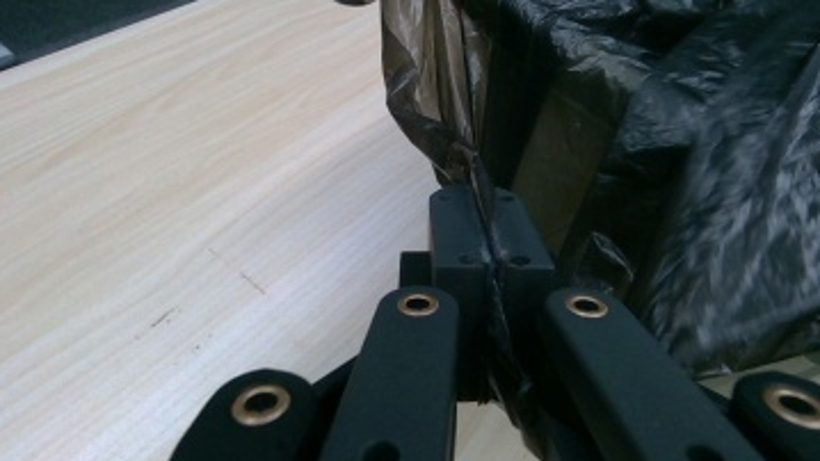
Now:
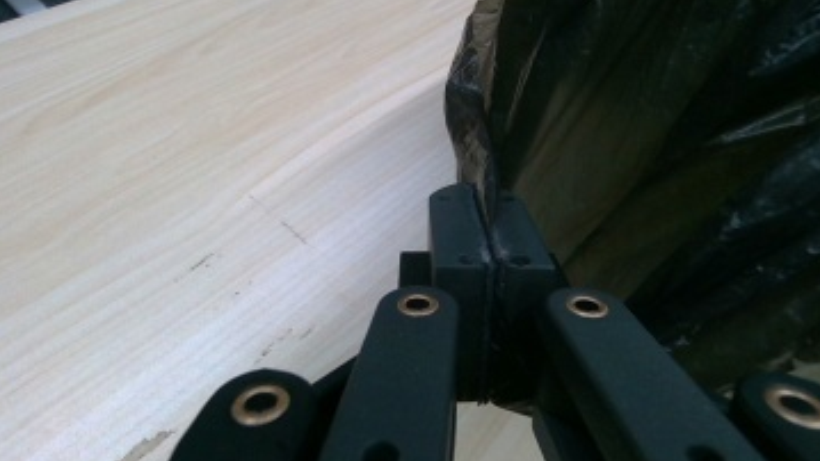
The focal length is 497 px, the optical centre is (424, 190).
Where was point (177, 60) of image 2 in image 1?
[137, 117]
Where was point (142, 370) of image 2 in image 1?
[104, 430]
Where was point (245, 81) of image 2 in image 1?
[204, 134]
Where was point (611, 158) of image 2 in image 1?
hidden
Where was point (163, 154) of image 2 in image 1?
[124, 211]
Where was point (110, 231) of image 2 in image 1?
[72, 292]
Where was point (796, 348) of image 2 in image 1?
hidden
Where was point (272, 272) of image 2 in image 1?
[232, 324]
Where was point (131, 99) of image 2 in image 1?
[92, 158]
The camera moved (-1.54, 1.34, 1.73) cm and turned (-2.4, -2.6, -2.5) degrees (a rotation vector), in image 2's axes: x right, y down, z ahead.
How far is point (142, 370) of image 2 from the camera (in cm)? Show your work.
In image 1: (104, 430)
Lens distortion: small
Without the rotation = (104, 430) rotated by (2.4, 2.6, 2.5) degrees = (131, 386)
Disparity in y = 386 − 370 = 16 px
Pixels from centre = 386 − 190 = 196 px
Depth = (focal length × move down − pixels from centre × move ahead) / disparity = (497 × 1.34 − 196 × 1.73) / 16 = (665.98 − 339.08) / 16 = 326.9 / 16 = 20.4 cm
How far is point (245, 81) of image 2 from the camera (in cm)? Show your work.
In image 1: (204, 134)
Lens distortion: small
Without the rotation = (204, 134) rotated by (2.4, 2.6, 2.5) degrees = (232, 105)
Disparity in y = 105 − 81 = 24 px
Pixels from centre = 105 − 190 = -85 px
Depth = (focal length × move down − pixels from centre × move ahead) / disparity = (497 × 1.34 − (-85) × 1.73) / 24 = (665.98 − (-147.05)) / 24 = 813.03 / 24 = 33.9 cm
